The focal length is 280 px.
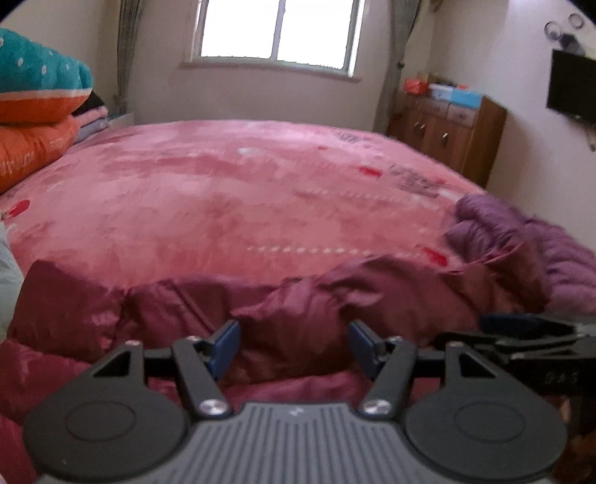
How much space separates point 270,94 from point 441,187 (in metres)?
1.861

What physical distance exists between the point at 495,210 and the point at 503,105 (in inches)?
64.17

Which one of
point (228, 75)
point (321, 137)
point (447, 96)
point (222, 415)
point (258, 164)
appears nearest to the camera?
point (222, 415)

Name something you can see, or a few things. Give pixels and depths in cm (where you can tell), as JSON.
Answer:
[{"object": "bed", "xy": [231, 194], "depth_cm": 46.5}, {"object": "purple quilted garment", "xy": [551, 256]}, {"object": "wooden cabinet", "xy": [454, 137], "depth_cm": 144.5}, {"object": "window", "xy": [277, 31]}, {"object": "maroon puffer jacket", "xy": [298, 309]}]

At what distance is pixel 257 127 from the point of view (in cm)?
107.7

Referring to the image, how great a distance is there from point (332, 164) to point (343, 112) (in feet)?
6.011

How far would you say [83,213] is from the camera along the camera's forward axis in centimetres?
37.6

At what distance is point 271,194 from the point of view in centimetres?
47.9

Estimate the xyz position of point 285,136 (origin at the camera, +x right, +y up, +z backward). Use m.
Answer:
(-0.040, 0.470, -0.950)

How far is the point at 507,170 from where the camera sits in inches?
51.60

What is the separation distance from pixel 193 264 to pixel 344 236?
0.208 meters

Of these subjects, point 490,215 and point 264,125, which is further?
point 264,125

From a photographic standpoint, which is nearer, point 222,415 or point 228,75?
point 222,415

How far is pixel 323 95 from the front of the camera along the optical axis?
2.032 m

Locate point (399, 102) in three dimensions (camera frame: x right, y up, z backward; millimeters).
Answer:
(869, 1371, -1970)

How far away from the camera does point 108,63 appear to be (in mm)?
1433

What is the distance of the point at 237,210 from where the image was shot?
42.1 cm

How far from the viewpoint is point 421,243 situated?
408 millimetres
